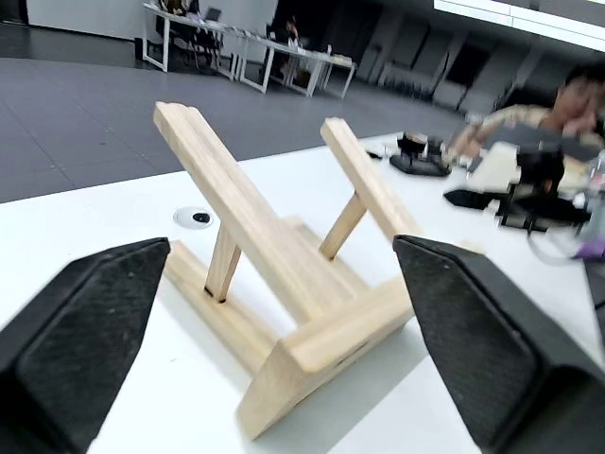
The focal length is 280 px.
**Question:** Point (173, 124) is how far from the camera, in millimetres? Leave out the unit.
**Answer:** 214

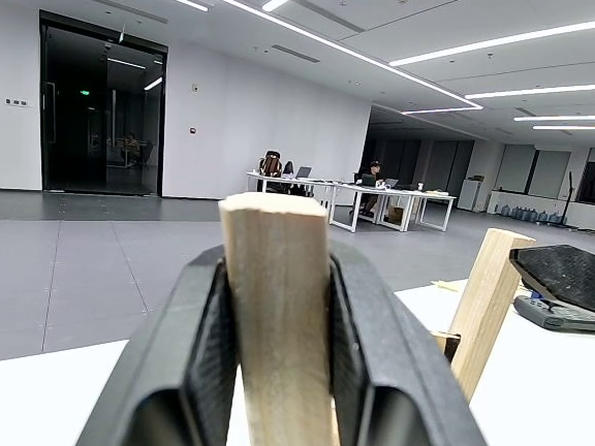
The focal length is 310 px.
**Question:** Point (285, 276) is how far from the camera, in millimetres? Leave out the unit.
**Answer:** 72

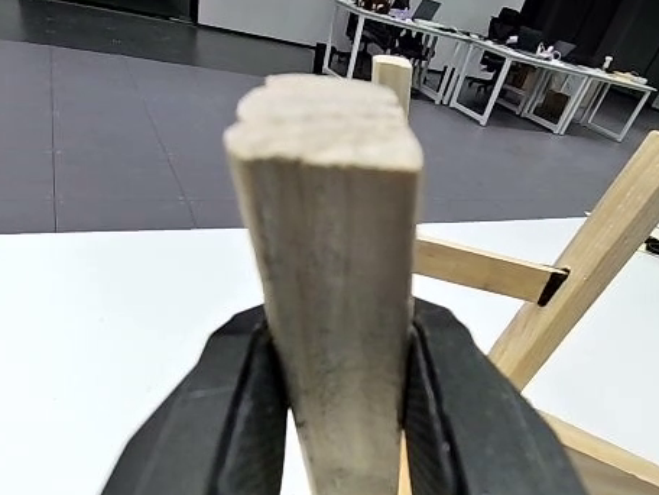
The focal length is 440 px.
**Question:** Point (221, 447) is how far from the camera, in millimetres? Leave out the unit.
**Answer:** 56

